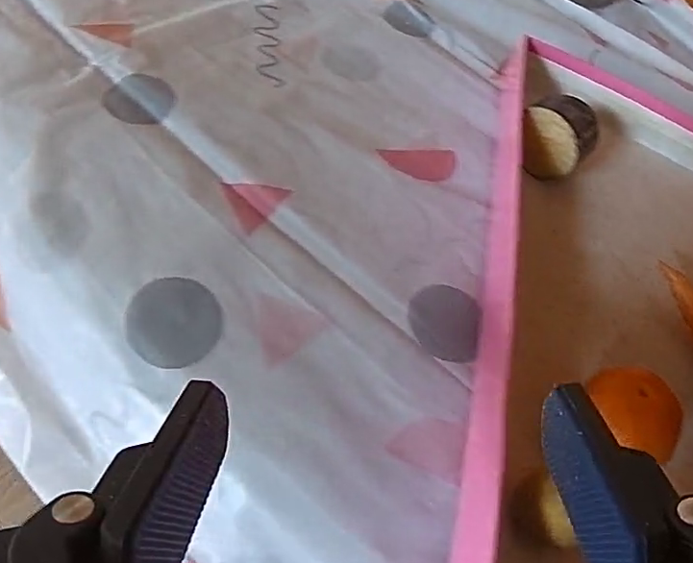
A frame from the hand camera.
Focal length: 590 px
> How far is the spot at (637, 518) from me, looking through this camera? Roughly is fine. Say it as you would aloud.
seventy-three millimetres
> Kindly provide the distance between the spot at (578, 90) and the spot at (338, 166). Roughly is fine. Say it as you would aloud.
one hundred sixty-one millimetres
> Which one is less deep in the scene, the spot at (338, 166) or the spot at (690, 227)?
the spot at (338, 166)
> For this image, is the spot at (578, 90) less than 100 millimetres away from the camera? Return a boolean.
false
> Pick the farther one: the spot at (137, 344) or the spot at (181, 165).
the spot at (181, 165)
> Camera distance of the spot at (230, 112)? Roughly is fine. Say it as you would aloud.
two hundred thirty-five millimetres
